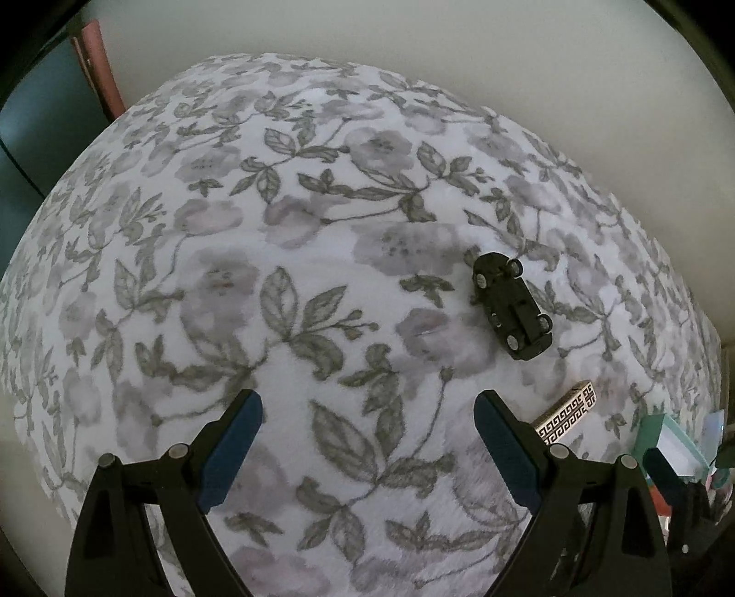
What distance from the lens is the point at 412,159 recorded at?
8.93 inches

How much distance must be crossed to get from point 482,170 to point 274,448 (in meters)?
0.287

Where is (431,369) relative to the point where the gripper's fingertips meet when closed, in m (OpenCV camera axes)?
(0.040, -0.002, 0.039)

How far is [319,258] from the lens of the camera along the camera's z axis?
7.21 inches

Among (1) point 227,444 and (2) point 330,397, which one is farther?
(2) point 330,397

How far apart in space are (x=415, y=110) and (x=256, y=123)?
6.99 inches

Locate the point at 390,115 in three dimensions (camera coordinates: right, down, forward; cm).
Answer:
(2.5, -21.6, 24.9)

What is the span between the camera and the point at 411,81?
0.941 ft

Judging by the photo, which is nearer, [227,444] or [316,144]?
[227,444]

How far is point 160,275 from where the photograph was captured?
17.3 cm

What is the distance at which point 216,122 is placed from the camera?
0.236 meters

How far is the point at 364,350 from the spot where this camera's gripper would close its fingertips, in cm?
4.2

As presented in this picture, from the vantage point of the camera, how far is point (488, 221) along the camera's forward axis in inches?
8.25

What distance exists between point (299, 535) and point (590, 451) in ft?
0.738

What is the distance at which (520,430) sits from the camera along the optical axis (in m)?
0.079

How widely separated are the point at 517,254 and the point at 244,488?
9.78 inches

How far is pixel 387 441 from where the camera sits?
6.05 inches

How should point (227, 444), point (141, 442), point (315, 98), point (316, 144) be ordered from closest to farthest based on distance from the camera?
1. point (227, 444)
2. point (141, 442)
3. point (316, 144)
4. point (315, 98)

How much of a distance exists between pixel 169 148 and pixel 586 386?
1.520ft

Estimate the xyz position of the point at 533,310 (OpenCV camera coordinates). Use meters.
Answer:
(0.108, -0.004, 0.161)

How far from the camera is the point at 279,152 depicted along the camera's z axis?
0.722 feet

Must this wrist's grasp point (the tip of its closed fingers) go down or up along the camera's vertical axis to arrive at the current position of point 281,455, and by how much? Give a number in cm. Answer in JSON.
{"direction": "down", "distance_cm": 4.7}

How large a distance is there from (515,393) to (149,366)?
25.3 cm

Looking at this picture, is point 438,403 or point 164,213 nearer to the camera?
point 438,403

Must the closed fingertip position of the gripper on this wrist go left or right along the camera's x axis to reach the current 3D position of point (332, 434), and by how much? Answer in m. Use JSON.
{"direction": "left", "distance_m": 0.020}

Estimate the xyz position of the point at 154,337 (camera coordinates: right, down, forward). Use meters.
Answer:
(-0.150, 0.015, 0.159)

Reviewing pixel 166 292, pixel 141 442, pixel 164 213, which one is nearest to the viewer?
pixel 141 442
